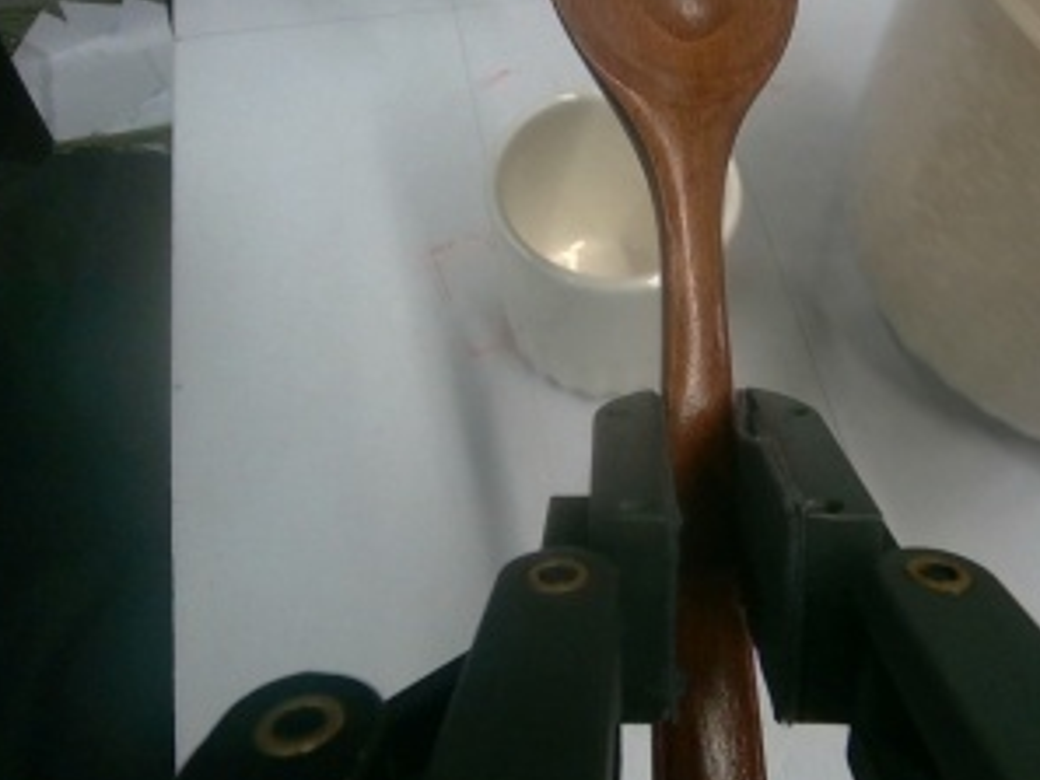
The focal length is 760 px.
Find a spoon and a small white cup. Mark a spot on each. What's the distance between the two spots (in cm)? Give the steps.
Spoon: at (681, 50), depth ≈ 10.2 cm
Small white cup: at (576, 208), depth ≈ 22.8 cm
Difference across the image ≈ 2.6 cm
Depth difference = 22.8 - 10.2 = 12.6 cm
Straight-line distance = √(difference across the image² + depth difference²) = √(2.6² + 12.6²) = 12.9 cm
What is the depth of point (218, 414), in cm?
23.1
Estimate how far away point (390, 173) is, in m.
0.270
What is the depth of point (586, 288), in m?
0.178
